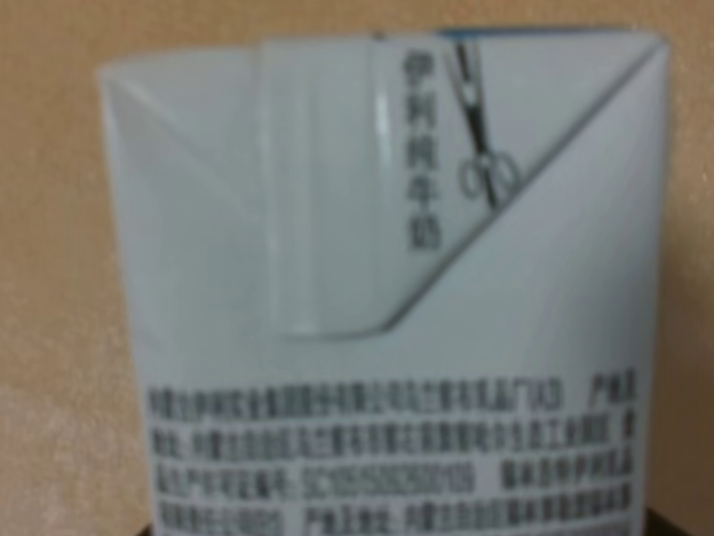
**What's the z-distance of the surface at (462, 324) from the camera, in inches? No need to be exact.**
3 in

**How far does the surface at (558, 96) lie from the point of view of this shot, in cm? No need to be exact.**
7 cm

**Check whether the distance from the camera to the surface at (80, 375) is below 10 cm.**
no

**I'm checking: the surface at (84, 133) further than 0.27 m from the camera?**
no

